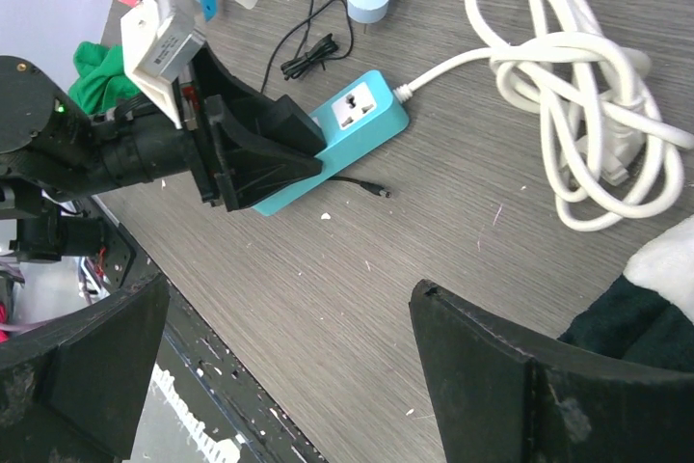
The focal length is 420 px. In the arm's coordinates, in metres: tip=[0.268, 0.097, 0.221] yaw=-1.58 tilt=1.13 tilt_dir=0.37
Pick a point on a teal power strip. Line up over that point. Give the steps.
Teal power strip: at (353, 140)
Where the gripper would land: (461, 287)
Offset right in the picture ≈ -0.070 m
Offset up in the picture ≈ 0.120 m
Picture right, in the arm's axes = (cos(yaw), sin(yaw)) = (cos(-1.58), sin(-1.58)) = (-0.009, -1.000)
Picture up, in the arm's axes = (-sin(yaw), cos(yaw)) = (1.000, -0.009)
Move = offset right × picture right + offset up × picture up = -0.070 × (-0.009, -1.000) + 0.120 × (1.000, -0.009) = (0.121, 0.069) m
Target = tip + move = (0.268, 0.097) + (0.121, 0.069) = (0.389, 0.166) m
Length of the move = √(0.121² + 0.069²) = 0.139 m
Lined up to begin with (within 0.02 m)? 0.139 ≥ 0.02, so no
